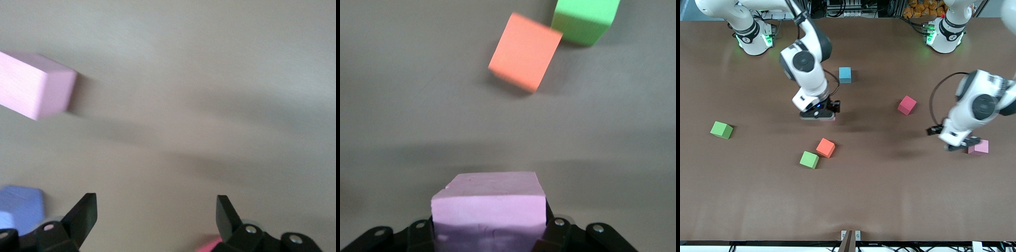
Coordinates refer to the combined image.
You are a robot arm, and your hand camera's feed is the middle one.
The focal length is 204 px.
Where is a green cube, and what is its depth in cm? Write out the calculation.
Pixel: (585, 18)
Edges: (551, 23), (611, 23)
Apparent span = 611 − 551 = 60 px
Physical span ≈ 6.4 cm
Depth = focal length × physical span / apparent span = 204 × 6.4 / 60 = 21.8 cm
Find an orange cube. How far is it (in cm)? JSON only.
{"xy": [525, 51], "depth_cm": 21.3}
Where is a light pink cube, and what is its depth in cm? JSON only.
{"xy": [488, 207], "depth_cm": 10.5}
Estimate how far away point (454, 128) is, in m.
0.290
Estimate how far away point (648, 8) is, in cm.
25.8
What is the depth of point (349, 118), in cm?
30.4
